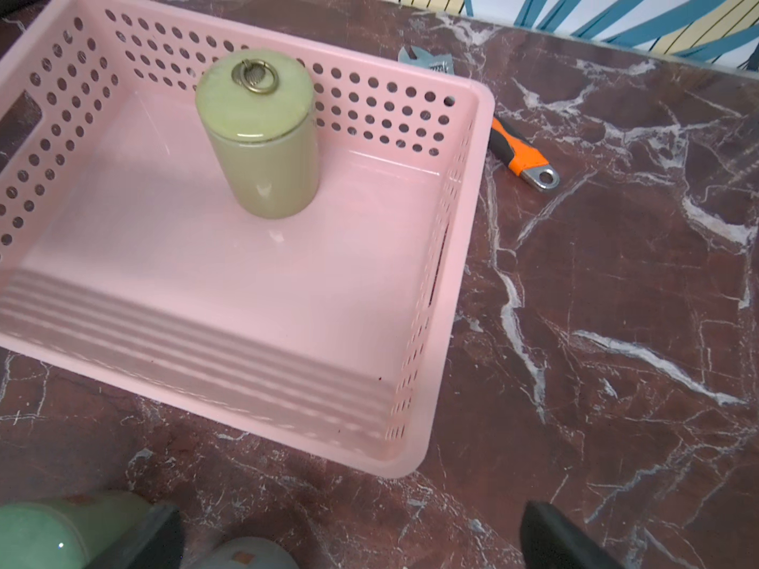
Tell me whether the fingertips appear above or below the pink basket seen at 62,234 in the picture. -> below
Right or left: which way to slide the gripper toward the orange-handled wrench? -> right
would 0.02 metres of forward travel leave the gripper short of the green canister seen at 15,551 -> yes
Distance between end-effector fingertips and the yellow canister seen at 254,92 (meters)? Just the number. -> 0.237
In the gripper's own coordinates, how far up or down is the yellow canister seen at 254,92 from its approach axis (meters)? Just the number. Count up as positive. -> 0.104
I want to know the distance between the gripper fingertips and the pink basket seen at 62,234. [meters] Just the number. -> 0.337
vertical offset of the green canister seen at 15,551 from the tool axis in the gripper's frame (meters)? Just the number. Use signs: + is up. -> -0.065
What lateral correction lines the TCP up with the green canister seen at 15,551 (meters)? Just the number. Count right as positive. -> -0.144
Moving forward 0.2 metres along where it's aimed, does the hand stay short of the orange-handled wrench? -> yes
